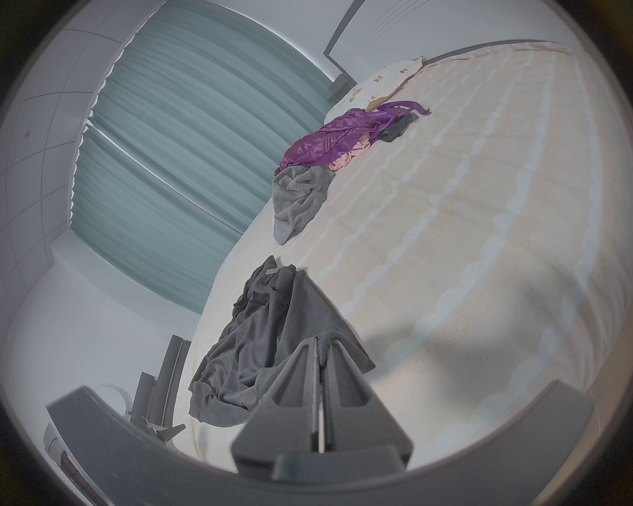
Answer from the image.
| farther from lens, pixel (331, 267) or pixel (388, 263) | Pixel (331, 267). |
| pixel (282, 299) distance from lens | 26 centimeters. |
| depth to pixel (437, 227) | 15 centimeters. |
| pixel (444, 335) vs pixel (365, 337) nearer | Pixel (444, 335). |
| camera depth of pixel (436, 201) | 16 centimeters. |
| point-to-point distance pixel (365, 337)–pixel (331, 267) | 12 centimeters. |
